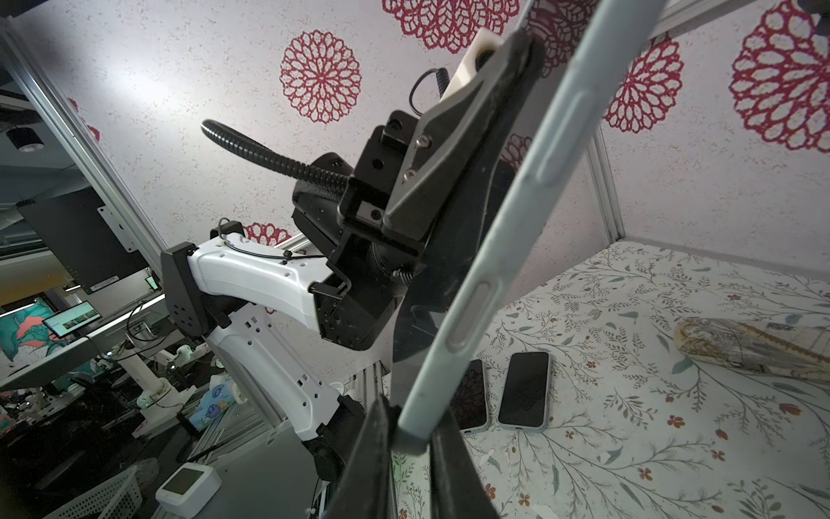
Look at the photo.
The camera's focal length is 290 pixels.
The real width of the glossy black phone at (523,411) is roughly 69 mm.
